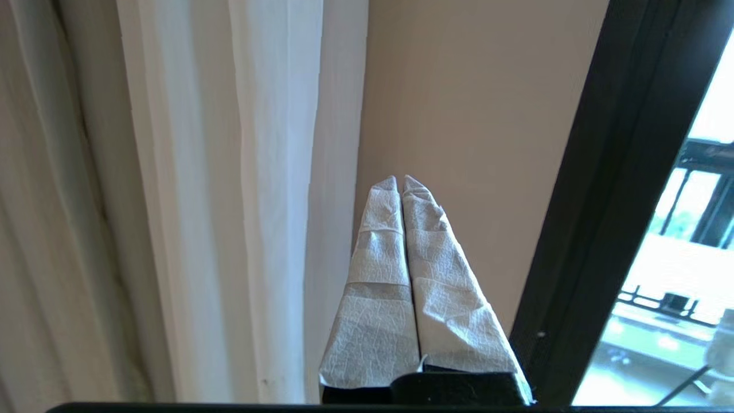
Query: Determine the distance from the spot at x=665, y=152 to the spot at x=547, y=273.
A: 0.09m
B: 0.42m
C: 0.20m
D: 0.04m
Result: C
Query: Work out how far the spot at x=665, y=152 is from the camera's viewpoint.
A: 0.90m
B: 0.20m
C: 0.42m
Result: C
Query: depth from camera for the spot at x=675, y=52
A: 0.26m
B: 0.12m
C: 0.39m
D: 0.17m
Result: C
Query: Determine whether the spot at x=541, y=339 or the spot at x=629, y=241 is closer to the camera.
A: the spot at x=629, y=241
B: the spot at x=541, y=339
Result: A
